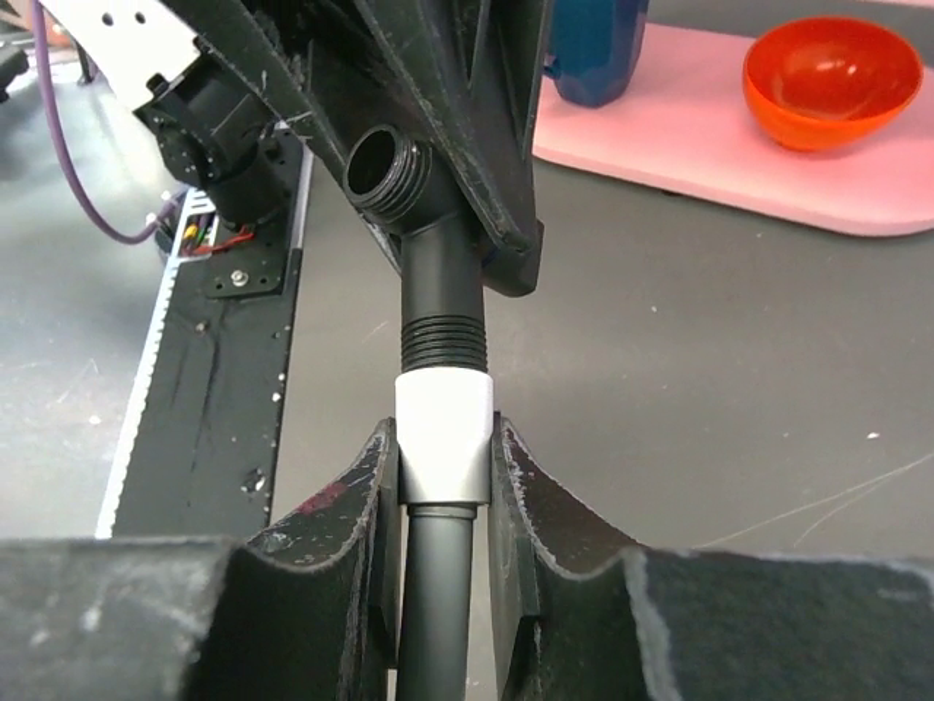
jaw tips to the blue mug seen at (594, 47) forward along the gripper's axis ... 37.7 cm
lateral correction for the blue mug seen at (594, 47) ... right: 10.3 cm
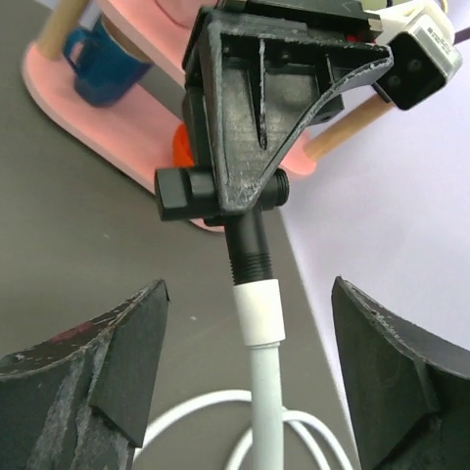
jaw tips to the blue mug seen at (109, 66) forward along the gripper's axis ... 39.4 cm
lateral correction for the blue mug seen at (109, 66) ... left: 18.5 cm
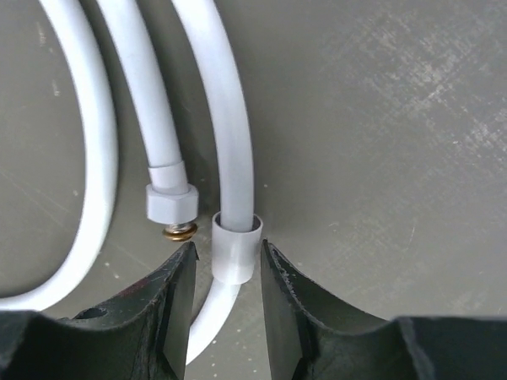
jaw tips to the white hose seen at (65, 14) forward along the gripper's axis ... 6.7 cm
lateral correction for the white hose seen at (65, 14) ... left: 6.7 cm
